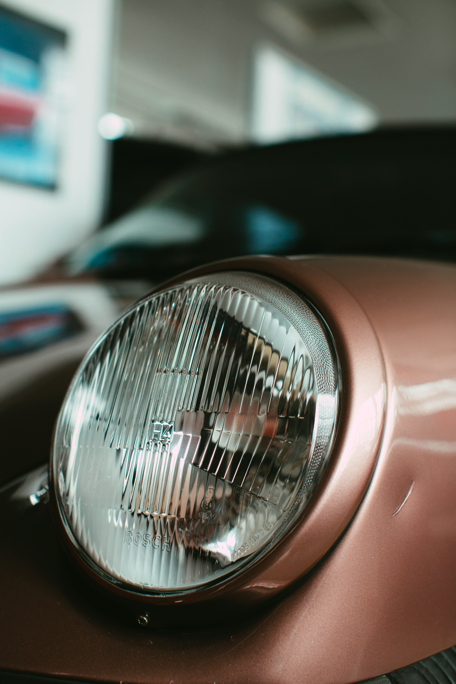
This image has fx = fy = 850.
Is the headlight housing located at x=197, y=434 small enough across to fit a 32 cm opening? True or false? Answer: true
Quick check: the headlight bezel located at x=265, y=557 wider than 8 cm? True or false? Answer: true
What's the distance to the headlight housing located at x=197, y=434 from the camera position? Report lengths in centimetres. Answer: 45.3 cm
